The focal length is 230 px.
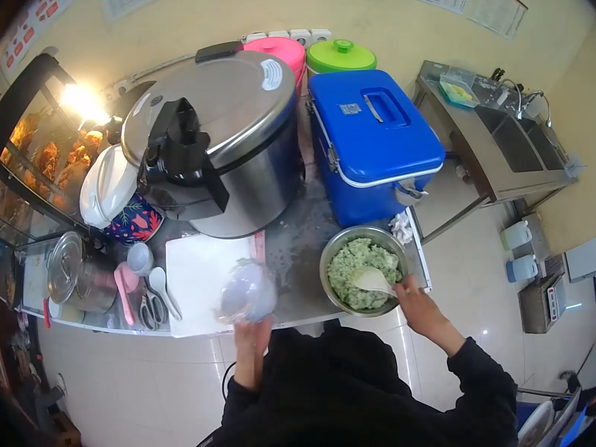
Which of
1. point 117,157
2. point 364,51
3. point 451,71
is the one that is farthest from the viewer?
point 451,71

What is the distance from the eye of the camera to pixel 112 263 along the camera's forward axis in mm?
568

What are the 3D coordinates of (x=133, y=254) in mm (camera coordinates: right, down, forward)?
(-483, 91, 545)

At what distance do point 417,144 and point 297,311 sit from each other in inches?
18.10

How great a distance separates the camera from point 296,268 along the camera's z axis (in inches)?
22.56

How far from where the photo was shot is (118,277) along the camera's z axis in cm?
49.9

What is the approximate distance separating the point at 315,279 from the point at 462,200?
162.9 cm

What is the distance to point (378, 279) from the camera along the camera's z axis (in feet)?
1.631

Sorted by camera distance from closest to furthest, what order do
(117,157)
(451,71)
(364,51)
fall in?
(117,157) < (364,51) < (451,71)

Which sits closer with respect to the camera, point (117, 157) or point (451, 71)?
point (117, 157)

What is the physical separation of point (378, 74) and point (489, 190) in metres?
0.633

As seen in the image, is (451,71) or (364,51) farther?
(451,71)

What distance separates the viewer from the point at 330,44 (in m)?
0.551

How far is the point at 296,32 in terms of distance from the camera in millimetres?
646

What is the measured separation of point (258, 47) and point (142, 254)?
0.695 m

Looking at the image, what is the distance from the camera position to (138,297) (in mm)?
524

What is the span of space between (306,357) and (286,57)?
4.036 ft

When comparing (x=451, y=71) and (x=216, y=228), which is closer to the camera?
(x=216, y=228)

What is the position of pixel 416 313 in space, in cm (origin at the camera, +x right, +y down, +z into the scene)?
(21.8, 16.8, 36.5)

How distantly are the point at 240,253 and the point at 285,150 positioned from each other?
0.290 m

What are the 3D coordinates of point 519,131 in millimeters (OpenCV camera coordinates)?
(1289, -543, 792)

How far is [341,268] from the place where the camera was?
544 millimetres

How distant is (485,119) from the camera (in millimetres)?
1152
